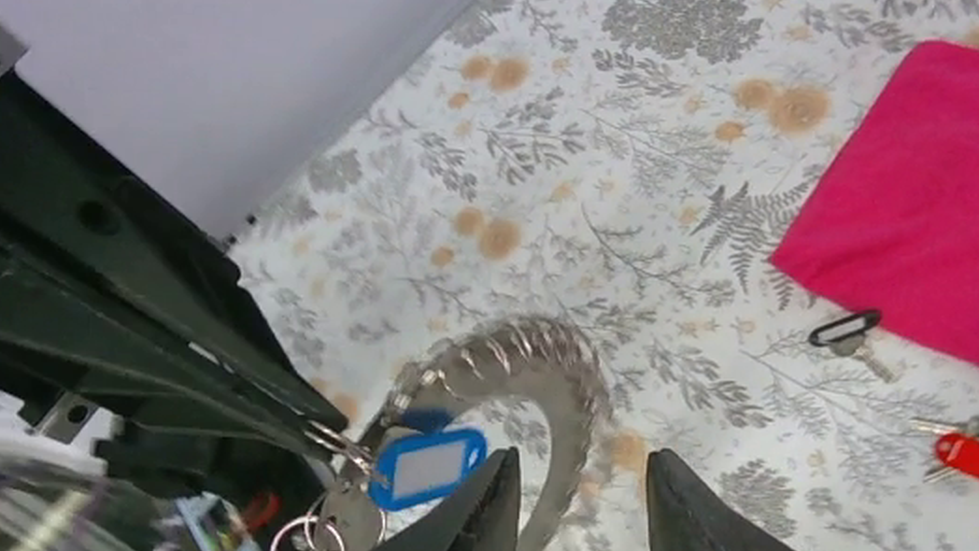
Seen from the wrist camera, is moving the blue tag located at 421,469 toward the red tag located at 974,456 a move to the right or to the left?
Right
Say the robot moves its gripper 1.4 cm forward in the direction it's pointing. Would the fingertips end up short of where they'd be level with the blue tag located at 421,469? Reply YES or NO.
YES
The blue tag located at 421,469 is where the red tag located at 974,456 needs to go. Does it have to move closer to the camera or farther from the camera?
Closer
